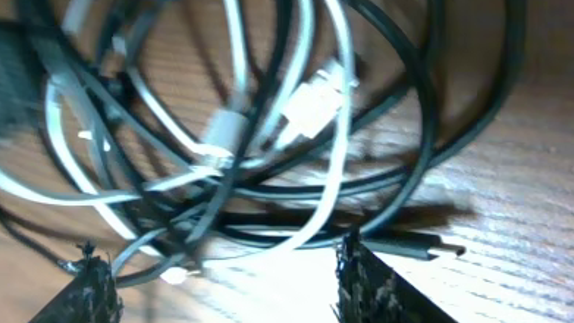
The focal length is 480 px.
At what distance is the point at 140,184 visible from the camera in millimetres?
191

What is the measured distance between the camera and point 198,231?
0.18 metres

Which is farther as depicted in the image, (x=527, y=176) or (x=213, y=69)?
(x=213, y=69)

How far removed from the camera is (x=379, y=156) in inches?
6.22

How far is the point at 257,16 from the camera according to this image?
16.4 centimetres

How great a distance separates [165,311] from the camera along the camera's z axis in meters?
0.21

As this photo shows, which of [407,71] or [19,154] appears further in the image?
[19,154]

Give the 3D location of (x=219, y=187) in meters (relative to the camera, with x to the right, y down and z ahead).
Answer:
(-0.025, 0.009, 0.175)

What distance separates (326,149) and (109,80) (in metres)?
0.09

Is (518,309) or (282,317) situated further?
(282,317)

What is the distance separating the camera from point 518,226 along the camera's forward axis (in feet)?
0.48

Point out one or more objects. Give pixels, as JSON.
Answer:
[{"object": "coiled cables", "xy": [248, 81]}]

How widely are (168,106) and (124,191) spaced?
0.139ft

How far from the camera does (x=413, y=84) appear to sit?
5.80 inches

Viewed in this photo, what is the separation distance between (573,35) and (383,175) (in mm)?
62

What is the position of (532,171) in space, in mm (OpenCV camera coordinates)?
(67, 2, 143)

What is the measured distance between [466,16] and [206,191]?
0.11 meters

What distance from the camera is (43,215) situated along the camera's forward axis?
8.97 inches
